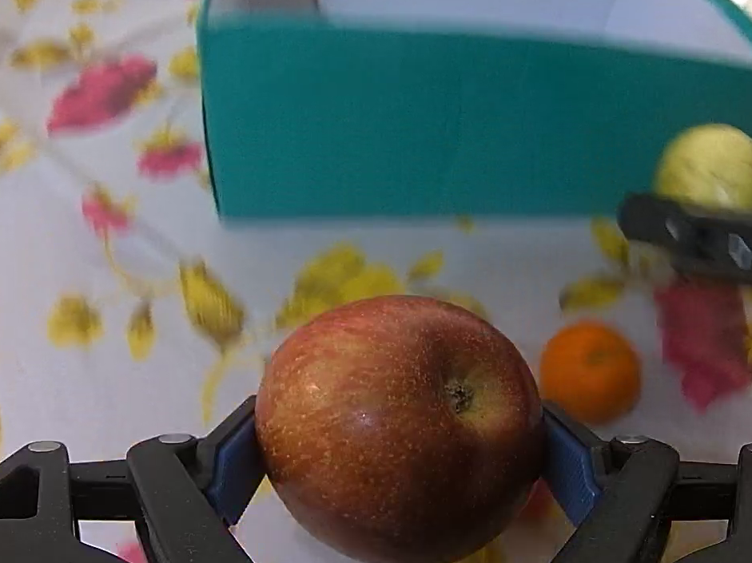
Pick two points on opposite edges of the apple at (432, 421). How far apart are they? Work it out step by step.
True span ≈ 5.5 cm
Edges: (269, 476), (536, 387)
Apparent span = sqrt((536 - 269)^2 + (476 - 387)^2) = 281 px
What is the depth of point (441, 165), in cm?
26.4
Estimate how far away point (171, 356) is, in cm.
22.9
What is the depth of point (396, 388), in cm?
10.1
